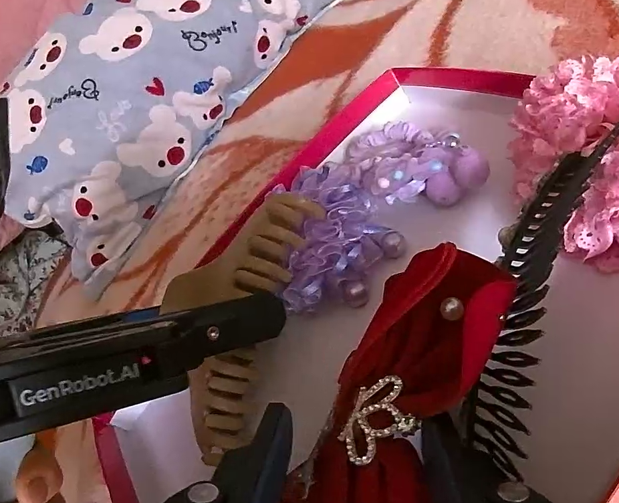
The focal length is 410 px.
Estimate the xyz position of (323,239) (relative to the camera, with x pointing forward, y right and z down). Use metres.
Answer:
(0.178, 0.006, -0.005)

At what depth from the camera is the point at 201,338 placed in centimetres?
13.6

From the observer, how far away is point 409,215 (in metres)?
0.19

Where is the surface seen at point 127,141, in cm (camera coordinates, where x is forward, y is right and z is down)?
(36.1, -17.6, -10.9)

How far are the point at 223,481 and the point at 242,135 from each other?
34.1 cm

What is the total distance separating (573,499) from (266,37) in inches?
18.20

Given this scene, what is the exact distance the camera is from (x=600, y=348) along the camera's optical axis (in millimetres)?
108

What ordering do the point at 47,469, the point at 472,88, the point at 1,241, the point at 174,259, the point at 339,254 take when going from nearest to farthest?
the point at 47,469 → the point at 339,254 → the point at 472,88 → the point at 174,259 → the point at 1,241

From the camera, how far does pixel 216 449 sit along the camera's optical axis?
6.10 inches

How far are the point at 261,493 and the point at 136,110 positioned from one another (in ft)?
1.22

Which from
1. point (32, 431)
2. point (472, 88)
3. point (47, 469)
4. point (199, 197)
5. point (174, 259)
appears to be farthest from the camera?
point (199, 197)

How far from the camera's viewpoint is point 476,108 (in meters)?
0.21

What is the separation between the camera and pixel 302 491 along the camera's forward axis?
0.10m

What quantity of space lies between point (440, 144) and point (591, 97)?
0.07m

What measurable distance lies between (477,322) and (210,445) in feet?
0.40

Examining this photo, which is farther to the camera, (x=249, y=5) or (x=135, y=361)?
(x=249, y=5)

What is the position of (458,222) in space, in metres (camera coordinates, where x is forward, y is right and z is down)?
(0.174, 0.065, -0.014)

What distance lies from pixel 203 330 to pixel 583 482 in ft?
0.43

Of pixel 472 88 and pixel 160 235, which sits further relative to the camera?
pixel 160 235

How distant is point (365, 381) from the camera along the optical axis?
0.12 meters

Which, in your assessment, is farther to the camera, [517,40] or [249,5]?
[249,5]

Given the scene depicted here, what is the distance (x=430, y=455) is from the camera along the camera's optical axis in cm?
8.6

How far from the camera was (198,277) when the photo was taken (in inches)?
7.26
